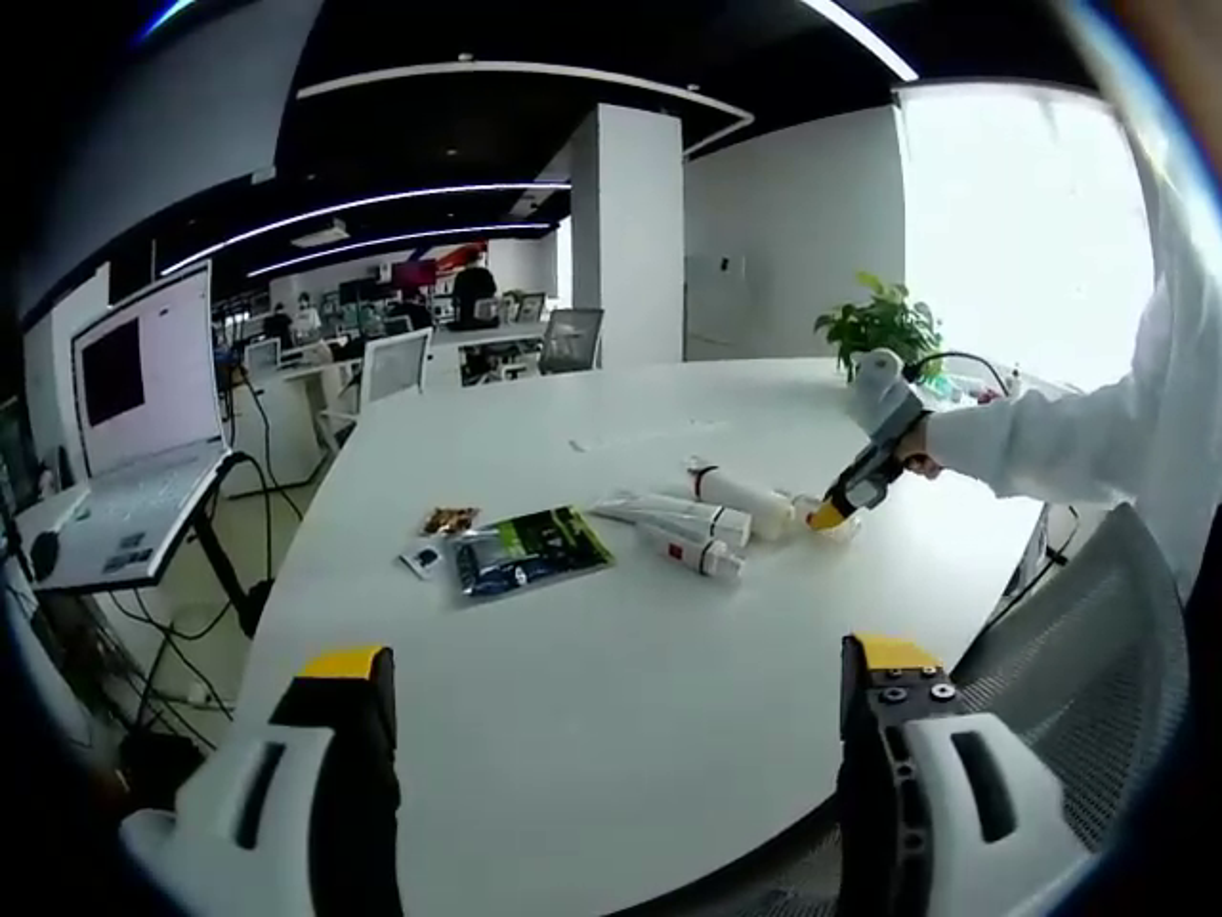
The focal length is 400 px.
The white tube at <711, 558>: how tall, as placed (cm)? 2.7
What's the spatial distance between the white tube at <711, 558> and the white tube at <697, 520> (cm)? 5.8
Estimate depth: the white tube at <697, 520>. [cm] 41.1
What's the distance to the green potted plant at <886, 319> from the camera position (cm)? 86.4
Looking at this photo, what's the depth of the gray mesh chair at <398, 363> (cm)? 163.7
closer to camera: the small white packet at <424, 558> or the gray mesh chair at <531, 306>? small white packet
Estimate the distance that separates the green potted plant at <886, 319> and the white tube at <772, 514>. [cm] 84.5
